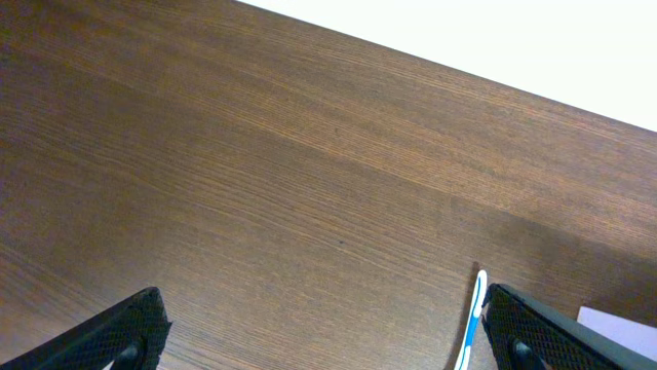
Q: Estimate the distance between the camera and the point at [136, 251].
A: 36.9 cm.
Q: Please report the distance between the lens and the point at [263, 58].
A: 40.3 cm.
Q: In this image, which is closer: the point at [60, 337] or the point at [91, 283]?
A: The point at [60, 337].
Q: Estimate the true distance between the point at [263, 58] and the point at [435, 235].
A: 29.1 cm.
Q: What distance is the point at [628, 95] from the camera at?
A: 36.6 cm.
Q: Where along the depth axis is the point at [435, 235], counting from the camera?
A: 37.2 cm.
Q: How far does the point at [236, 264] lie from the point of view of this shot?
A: 36.7 cm.
